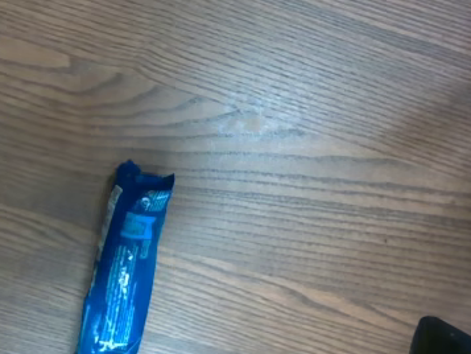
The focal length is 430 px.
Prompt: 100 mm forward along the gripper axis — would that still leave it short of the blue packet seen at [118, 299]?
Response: Yes.

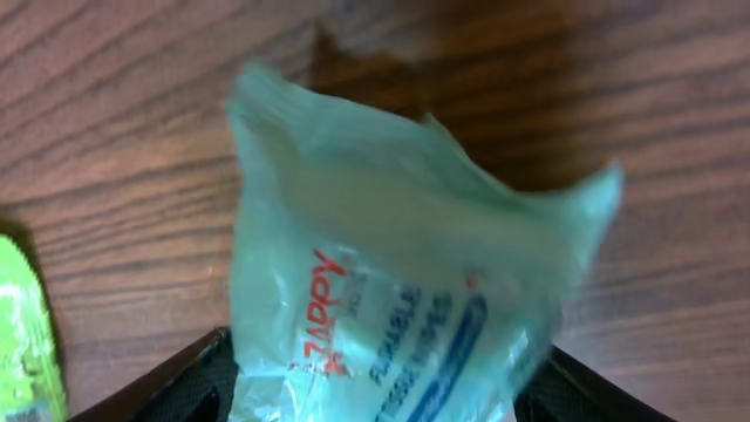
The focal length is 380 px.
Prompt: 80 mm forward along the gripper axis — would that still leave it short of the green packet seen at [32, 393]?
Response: No.

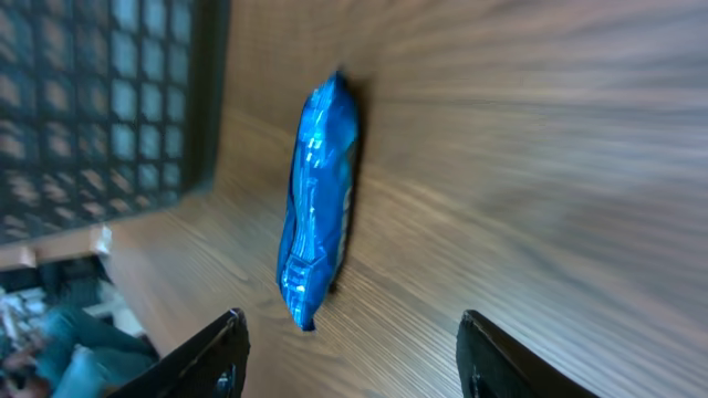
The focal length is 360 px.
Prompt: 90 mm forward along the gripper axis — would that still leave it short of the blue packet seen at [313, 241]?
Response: Yes.

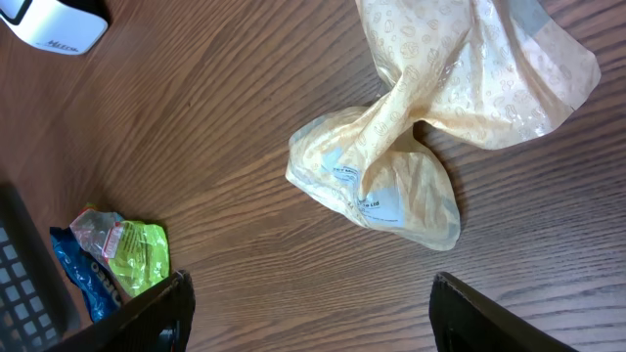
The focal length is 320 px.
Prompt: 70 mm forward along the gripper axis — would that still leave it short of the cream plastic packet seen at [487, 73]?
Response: Yes.

